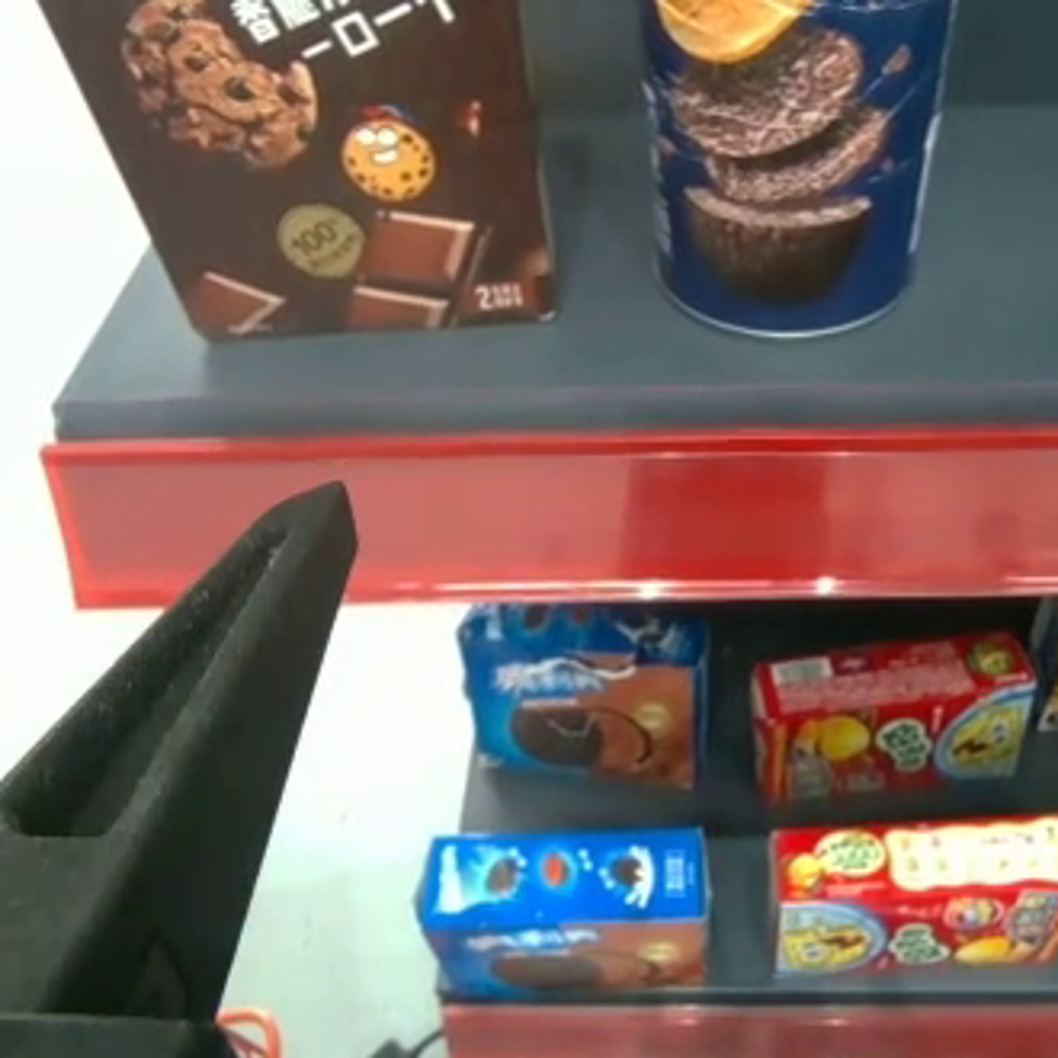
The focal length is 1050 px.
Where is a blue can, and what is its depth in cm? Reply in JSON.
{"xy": [793, 81], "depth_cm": 19.9}
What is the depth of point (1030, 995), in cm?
50.9
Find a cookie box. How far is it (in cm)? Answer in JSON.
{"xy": [915, 896], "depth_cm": 47.4}
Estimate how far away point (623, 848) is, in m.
0.483
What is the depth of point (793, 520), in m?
0.241
